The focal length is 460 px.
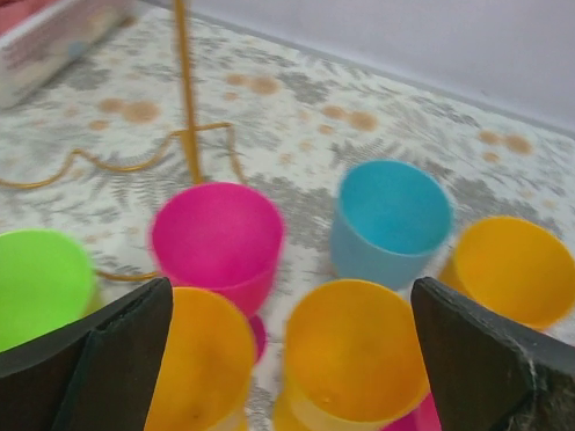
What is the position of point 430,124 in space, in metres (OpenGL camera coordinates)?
(0.198, 0.126, -0.629)

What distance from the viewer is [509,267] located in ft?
1.053

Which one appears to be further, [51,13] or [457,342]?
[51,13]

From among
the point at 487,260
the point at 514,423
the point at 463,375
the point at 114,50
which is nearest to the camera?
the point at 514,423

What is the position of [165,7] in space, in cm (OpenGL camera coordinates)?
(-20.0, 34.0, -75.2)

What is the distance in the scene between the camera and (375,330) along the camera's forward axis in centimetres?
28.3

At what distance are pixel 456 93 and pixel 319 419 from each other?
0.584 m

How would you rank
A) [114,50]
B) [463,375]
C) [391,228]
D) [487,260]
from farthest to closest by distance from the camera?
[114,50] → [391,228] → [487,260] → [463,375]

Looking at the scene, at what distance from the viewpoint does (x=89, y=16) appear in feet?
2.005

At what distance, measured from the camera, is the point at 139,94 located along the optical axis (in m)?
0.611

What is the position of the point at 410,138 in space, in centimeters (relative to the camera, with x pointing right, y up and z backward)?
(16.5, 10.2, -60.6)

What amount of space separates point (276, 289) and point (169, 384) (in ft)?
0.563

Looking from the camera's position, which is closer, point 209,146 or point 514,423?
point 514,423

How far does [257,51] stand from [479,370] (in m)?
0.669

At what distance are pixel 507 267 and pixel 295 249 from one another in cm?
21.8

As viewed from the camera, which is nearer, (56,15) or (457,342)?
(457,342)

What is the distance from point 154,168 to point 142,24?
1.014 feet

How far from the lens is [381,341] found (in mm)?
280

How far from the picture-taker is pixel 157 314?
0.133 metres

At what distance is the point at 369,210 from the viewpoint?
36.6cm

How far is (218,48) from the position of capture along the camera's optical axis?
69.2 centimetres

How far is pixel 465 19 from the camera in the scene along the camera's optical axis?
0.618 m

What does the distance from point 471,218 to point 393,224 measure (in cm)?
20.5
